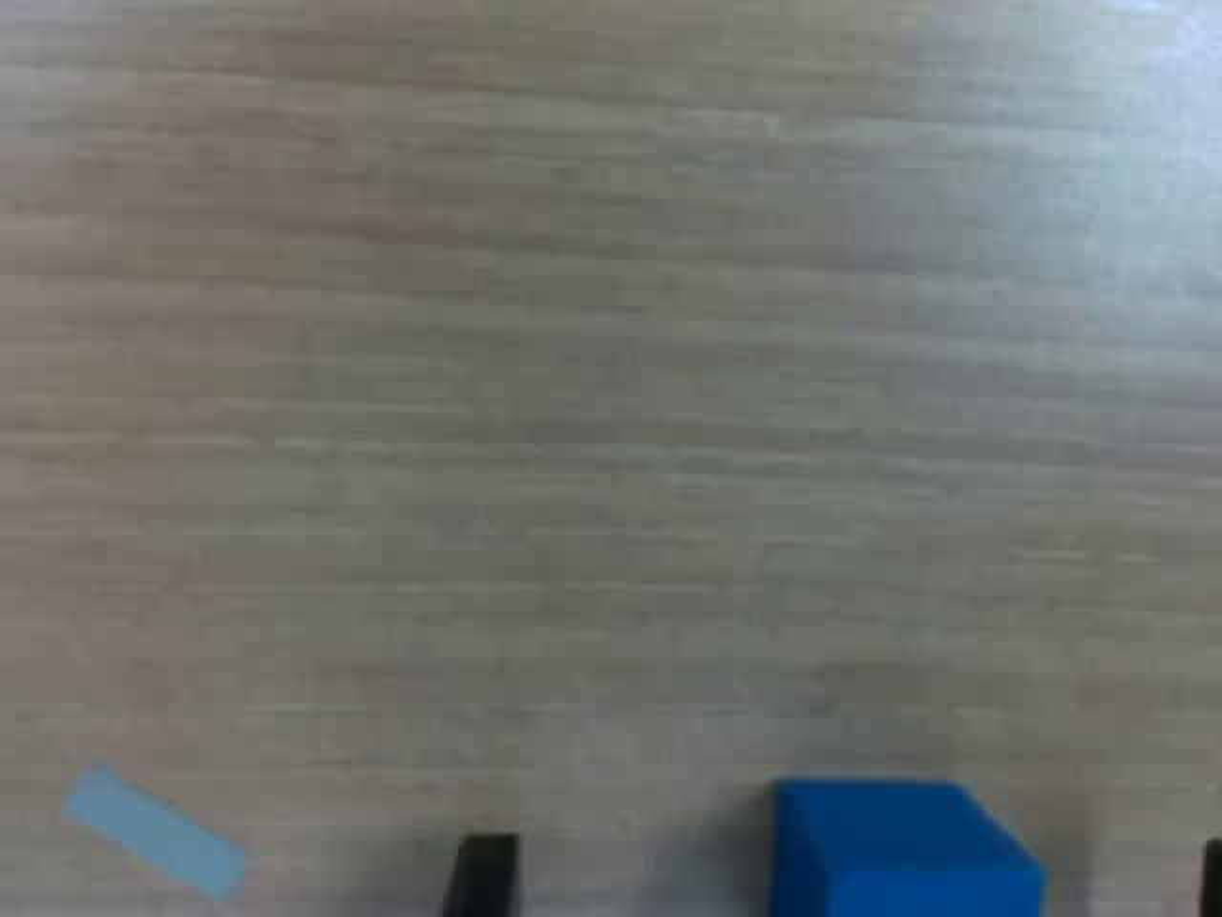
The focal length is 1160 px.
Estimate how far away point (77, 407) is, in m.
0.140
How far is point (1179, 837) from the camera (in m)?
0.165
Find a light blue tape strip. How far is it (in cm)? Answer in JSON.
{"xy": [138, 822], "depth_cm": 14.8}
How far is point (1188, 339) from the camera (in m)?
0.155
